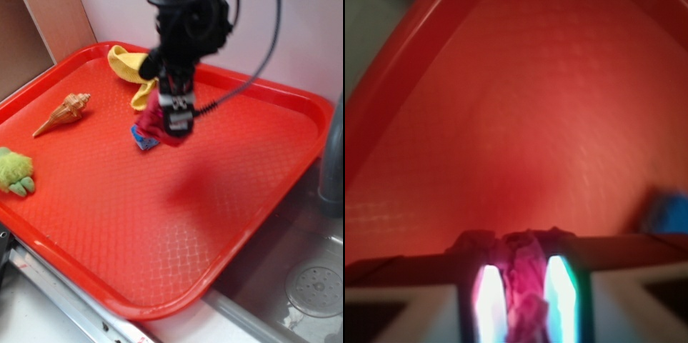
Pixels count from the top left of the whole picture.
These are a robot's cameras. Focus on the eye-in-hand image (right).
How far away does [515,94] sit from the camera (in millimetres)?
125

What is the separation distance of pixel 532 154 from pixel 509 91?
36 millimetres

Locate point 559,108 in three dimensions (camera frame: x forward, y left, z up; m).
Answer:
(0.125, -0.023, 0.034)

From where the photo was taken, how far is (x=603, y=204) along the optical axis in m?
0.131

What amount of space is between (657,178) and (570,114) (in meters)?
0.060

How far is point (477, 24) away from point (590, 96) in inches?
2.76

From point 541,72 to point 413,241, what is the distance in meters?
0.121

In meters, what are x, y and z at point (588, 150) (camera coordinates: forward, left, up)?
(0.128, -0.039, 0.011)

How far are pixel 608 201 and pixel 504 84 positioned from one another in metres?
0.086

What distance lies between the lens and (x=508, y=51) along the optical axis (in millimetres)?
123

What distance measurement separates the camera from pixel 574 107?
125 millimetres

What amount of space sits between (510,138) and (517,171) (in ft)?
0.060

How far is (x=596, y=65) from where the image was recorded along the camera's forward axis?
0.121 metres

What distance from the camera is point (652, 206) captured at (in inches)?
5.08

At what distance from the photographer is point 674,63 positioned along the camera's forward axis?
0.390 feet

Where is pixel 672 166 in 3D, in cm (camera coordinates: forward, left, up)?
(12.6, -8.7, 0.3)

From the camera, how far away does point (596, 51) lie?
120 millimetres

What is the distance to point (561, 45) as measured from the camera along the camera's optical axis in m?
0.121
